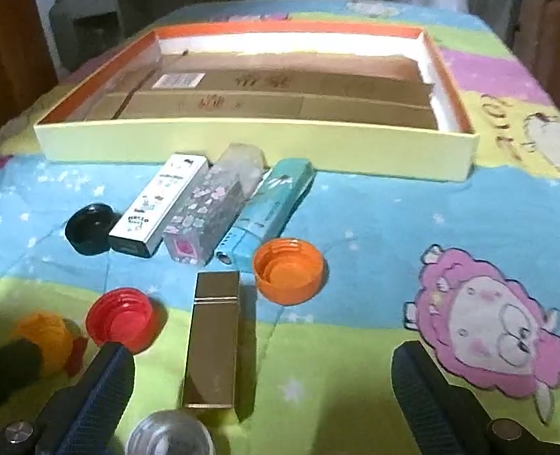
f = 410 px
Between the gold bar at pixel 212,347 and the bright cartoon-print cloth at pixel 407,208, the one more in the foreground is the gold bar.
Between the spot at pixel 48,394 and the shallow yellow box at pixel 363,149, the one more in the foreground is the spot at pixel 48,394.
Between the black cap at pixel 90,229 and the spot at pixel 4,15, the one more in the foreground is the black cap at pixel 90,229.
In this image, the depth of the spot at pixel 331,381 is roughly 14.7 cm.
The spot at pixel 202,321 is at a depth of 15.1 cm.
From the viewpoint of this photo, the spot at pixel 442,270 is 18.4 cm away.
